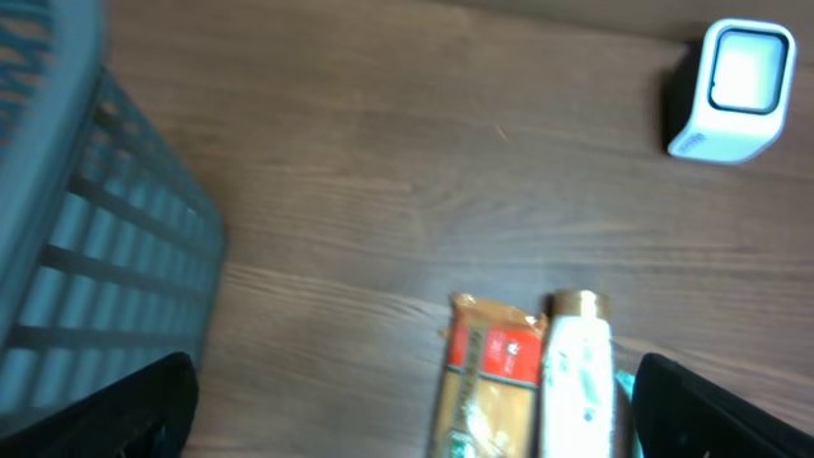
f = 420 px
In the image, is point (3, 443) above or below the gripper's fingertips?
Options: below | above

below

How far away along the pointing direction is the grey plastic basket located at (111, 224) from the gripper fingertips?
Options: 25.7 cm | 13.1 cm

13.1 cm

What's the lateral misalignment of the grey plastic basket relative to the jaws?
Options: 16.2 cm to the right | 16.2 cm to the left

16.2 cm to the left

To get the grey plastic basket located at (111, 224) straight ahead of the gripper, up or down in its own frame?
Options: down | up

down

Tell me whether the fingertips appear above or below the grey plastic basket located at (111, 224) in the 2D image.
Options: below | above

below

